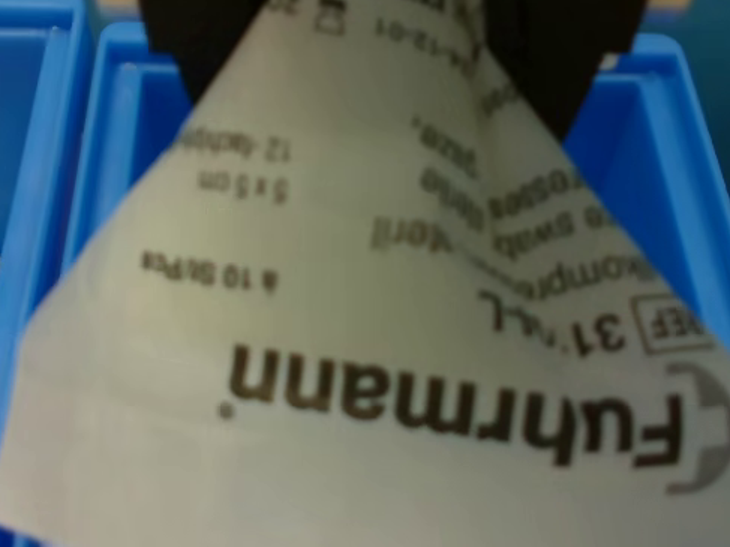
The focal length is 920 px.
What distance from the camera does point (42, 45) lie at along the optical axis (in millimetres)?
234

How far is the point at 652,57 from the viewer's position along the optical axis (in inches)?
9.65

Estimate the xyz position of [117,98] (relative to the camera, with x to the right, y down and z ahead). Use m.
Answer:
(-0.060, -0.043, 0.226)

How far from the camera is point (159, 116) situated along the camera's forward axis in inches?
9.46

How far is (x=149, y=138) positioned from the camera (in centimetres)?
23.6

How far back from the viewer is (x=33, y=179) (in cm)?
20.9

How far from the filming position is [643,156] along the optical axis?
241 mm

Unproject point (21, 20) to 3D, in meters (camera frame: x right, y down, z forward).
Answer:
(-0.085, -0.063, 0.230)

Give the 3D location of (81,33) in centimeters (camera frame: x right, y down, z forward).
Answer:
(-7.0, -6.0, 23.0)

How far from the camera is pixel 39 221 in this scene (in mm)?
202

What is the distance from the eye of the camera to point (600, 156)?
264 millimetres

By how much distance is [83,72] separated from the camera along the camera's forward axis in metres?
0.228

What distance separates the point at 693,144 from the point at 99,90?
5.64 inches
